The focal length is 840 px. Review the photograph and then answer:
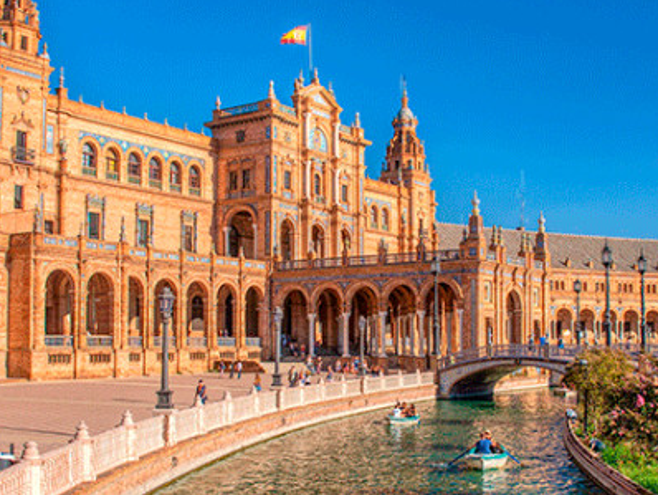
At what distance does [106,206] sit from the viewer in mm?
56134

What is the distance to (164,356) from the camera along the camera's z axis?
2462 centimetres

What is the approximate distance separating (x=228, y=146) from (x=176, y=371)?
66.0ft

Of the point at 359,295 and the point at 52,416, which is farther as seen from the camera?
the point at 359,295

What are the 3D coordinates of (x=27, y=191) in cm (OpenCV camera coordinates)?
(-1767, -329, 4966)

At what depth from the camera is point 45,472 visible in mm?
14827

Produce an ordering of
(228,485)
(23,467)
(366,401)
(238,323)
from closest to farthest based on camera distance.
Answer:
(23,467) → (228,485) → (366,401) → (238,323)

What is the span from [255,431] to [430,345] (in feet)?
108

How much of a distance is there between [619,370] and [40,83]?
122ft

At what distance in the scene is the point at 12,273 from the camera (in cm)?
4526

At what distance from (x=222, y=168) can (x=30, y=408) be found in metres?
36.8

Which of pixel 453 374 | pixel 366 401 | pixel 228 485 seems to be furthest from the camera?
pixel 453 374

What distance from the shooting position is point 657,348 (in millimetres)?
42446

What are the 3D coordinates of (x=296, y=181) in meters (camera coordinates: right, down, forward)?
(-2.49, -5.11, 65.27)

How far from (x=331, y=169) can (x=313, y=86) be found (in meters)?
6.72

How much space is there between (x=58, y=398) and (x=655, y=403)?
24351 millimetres

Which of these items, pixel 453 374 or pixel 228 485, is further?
pixel 453 374

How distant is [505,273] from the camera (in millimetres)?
56215

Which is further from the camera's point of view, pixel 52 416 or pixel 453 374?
pixel 453 374

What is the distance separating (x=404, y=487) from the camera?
22851 millimetres

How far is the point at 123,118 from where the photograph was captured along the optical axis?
2283 inches

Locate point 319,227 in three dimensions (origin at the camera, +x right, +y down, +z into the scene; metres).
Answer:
(-0.72, -1.59, 67.74)

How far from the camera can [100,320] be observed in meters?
52.5
